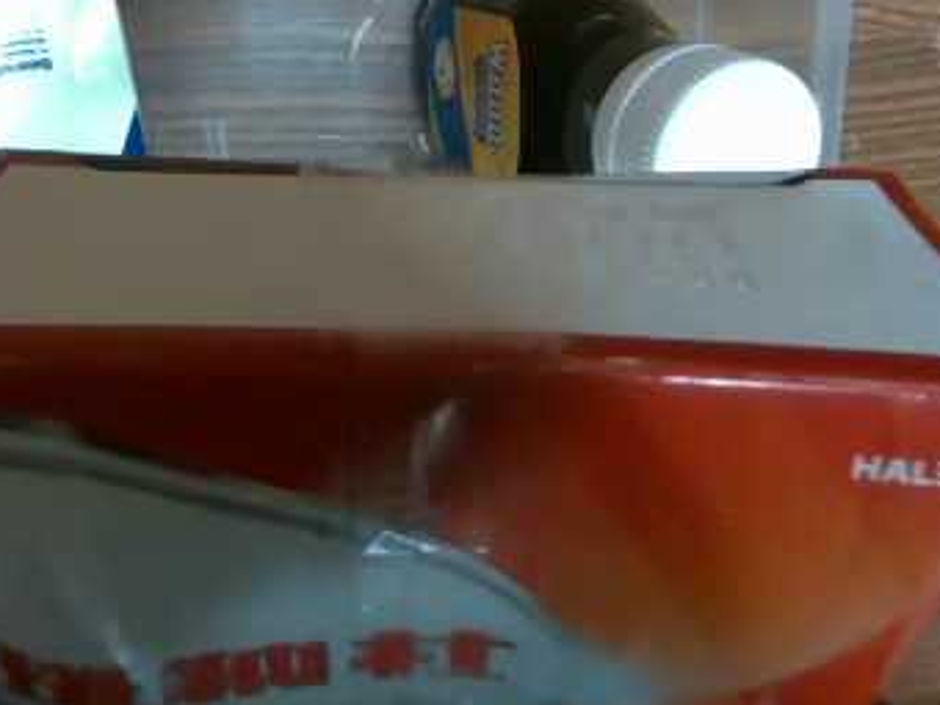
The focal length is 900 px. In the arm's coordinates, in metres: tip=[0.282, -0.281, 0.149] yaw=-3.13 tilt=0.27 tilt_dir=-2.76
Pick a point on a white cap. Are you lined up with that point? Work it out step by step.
White cap: at (706, 109)
Spot straight below the gripper: (236, 223)
Error right in the image ~ 0.060 m
Error up in the image ~ 0.045 m
Image right, in the arm's axes = (cos(yaw), sin(yaw)) = (cos(-3.13), sin(-3.13)) = (-1.000, -0.012)
Image up, in the arm's axes = (-sin(yaw), cos(yaw)) = (0.012, -1.000)
Move = error right * image right + error up * image up = 0.060 * (-1.000, -0.012) + 0.045 * (0.012, -1.000) = (-0.059, -0.046) m
New position = tip + move = (0.282, -0.281) + (-0.059, -0.046) = (0.223, -0.327) m
Distance to move = sqrt((-0.059)**2 + (-0.046)**2) = 0.075 m
Lined up (within 0.02 m)? 0.075 >= 0.02, so no
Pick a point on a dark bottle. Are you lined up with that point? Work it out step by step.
Dark bottle: at (570, 89)
Spot straight below the gripper: (236, 223)
Error right in the image ~ 0.053 m
Error up in the image ~ 0.044 m
Image right, in the arm's axes = (cos(yaw), sin(yaw)) = (cos(-3.13), sin(-3.13)) = (-1.000, -0.012)
Image up, in the arm's axes = (-sin(yaw), cos(yaw)) = (0.012, -1.000)
Move = error right * image right + error up * image up = 0.053 * (-1.000, -0.012) + 0.044 * (0.012, -1.000) = (-0.052, -0.045) m
New position = tip + move = (0.282, -0.281) + (-0.052, -0.045) = (0.230, -0.326) m
Distance to move = sqrt((-0.052)**2 + (-0.045)**2) = 0.069 m
Lined up (within 0.02 m)? 0.069 >= 0.02, so no
